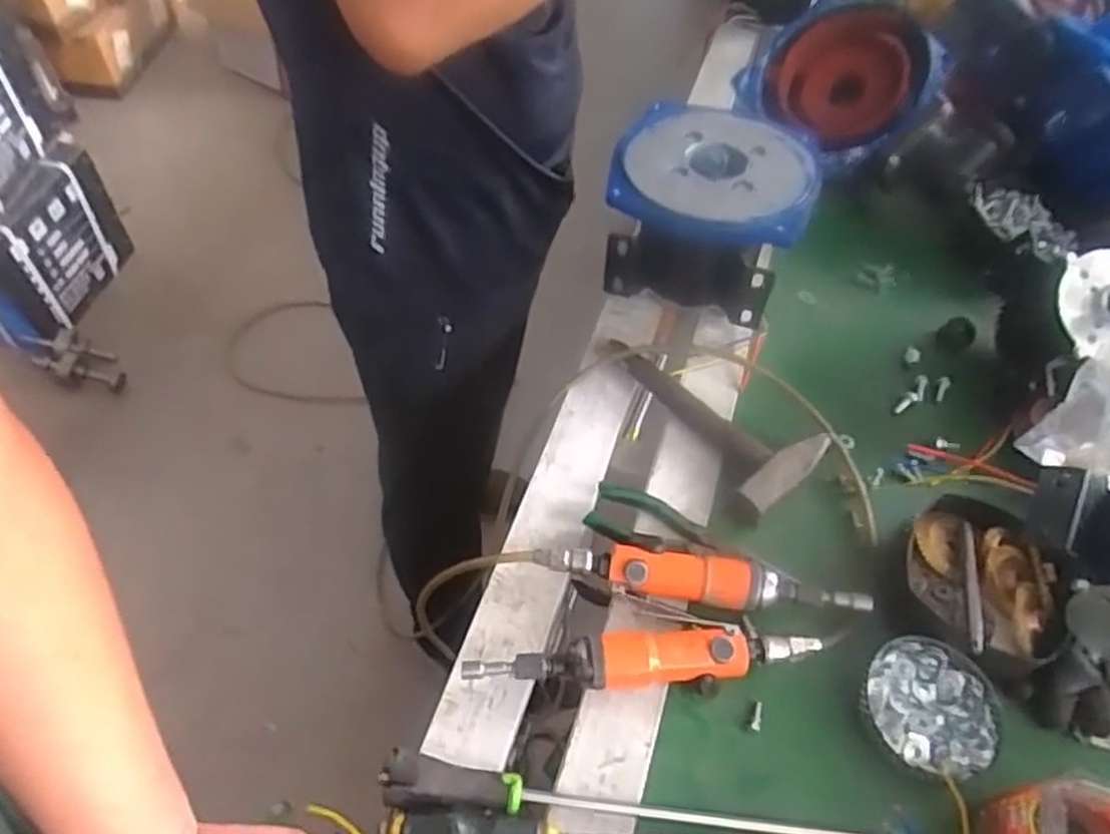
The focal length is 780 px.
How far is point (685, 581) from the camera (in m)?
0.629
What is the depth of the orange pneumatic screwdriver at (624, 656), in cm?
60.1
